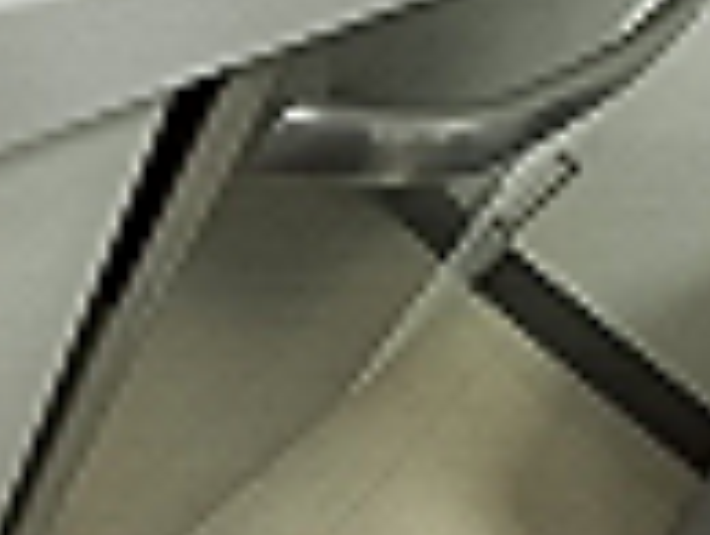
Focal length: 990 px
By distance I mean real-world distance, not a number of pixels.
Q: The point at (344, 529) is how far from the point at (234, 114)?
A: ~3.2 feet
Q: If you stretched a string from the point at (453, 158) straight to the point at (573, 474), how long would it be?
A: ~3.8 feet
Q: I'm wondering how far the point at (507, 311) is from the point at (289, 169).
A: ~4.3 feet
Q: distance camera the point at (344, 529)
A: ~4.0 feet
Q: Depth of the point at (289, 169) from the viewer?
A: ~1.2 feet
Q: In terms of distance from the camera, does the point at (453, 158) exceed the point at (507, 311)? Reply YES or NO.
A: NO
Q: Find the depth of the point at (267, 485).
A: ~4.0 feet
